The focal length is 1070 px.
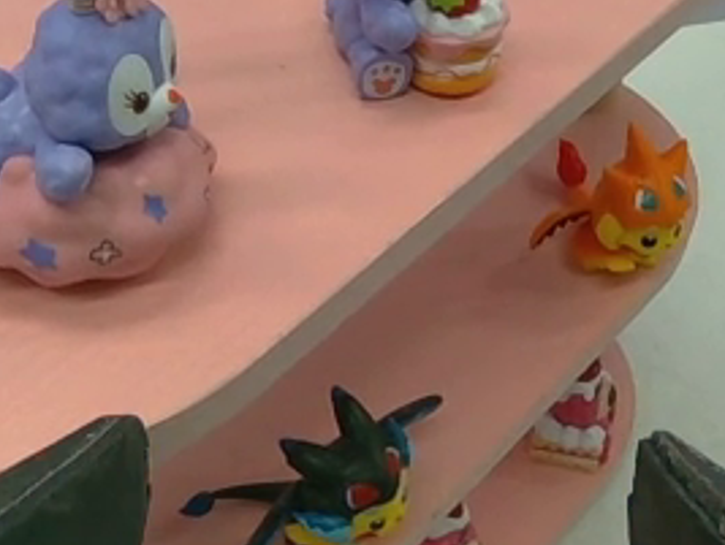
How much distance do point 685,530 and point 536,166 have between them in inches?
14.82

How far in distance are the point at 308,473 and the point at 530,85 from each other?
131 millimetres

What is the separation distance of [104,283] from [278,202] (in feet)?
0.143

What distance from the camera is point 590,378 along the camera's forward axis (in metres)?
0.535

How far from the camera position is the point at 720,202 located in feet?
2.429

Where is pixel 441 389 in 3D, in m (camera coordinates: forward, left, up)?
(0.405, -0.030, -0.045)

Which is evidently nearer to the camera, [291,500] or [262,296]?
[262,296]

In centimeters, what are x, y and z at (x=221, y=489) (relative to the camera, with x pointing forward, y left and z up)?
(37.3, 4.9, -7.6)

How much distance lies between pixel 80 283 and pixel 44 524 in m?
0.125

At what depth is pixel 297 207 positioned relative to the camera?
248mm

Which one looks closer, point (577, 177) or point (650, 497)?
point (650, 497)

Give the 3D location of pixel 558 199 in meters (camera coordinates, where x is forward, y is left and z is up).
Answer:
(0.470, -0.086, 0.032)

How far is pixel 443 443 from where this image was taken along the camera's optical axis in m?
0.390

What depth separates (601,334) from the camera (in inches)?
16.76

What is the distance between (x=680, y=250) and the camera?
0.451 m

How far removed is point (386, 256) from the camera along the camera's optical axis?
24.4cm

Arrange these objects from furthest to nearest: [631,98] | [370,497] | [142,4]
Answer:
[631,98] > [370,497] > [142,4]

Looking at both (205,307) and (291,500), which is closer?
(205,307)

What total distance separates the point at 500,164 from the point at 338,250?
0.053 m

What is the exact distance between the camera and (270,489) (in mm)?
372

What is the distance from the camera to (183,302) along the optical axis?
0.754ft

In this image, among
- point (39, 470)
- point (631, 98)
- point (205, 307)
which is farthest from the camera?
point (631, 98)

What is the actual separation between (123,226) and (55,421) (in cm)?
4.0
